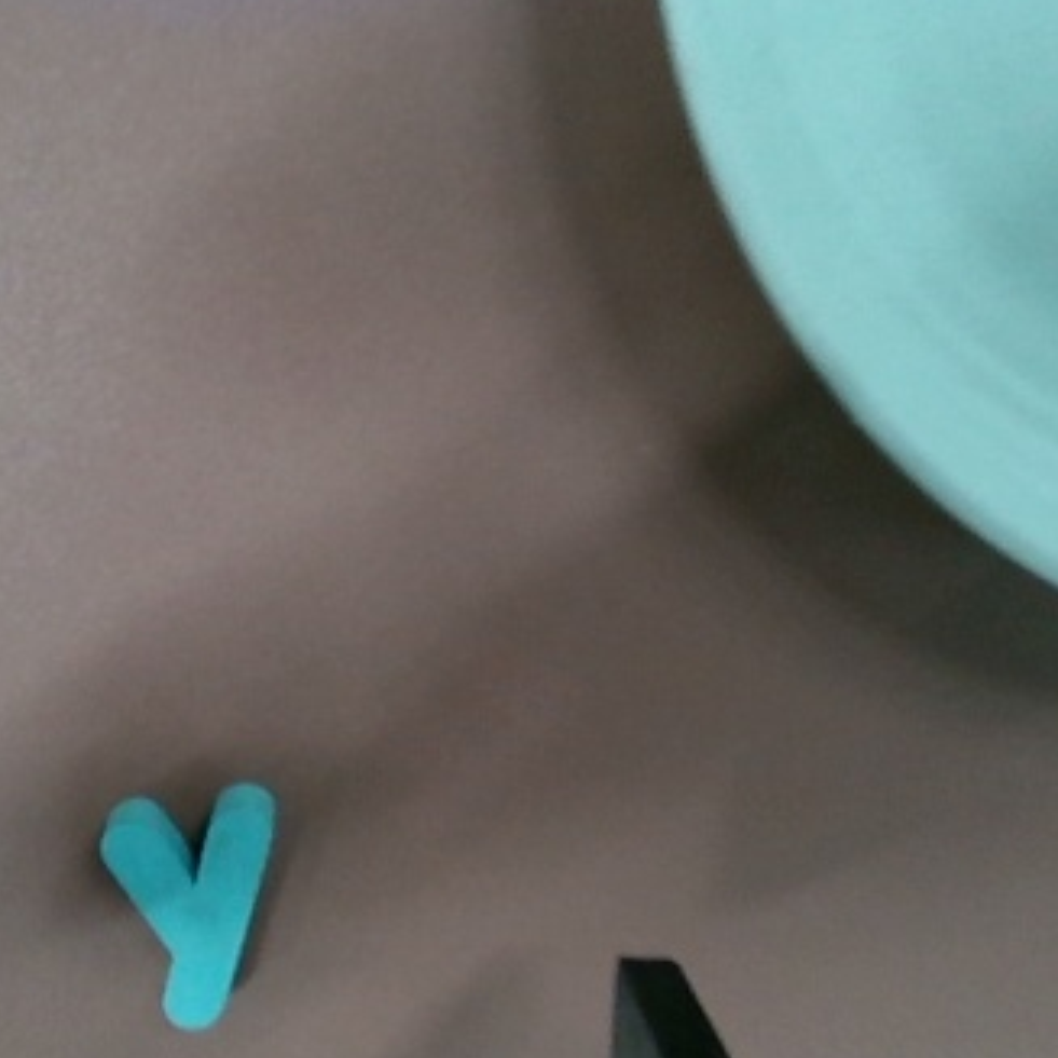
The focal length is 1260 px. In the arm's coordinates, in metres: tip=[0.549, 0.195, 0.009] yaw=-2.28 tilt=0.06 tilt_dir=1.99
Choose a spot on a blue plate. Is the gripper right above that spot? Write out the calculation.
Blue plate: pixel (1024, 11)
Where the gripper would land: (272, 923)
Offset right in the picture ≈ 0.094 m
Offset up in the picture ≈ 0.123 m
Picture right, in the arm's axes = (cos(yaw), sin(yaw)) = (cos(-2.28), sin(-2.28)) = (-0.651, -0.759)
Picture up, in the arm's axes = (-sin(yaw), cos(yaw)) = (0.759, -0.651)
Move = offset right × picture right + offset up × picture up = 0.094 × (-0.651, -0.759) + 0.123 × (0.759, -0.651) = (0.032, -0.151) m
Goal = tip + move = (0.549, 0.195) + (0.032, -0.151) = (0.581, 0.044) m
Distance to move = √(0.032² + (-0.151)²) = 0.154 m
Lined up (within 0.02 m)? 0.154 ≥ 0.02, so no
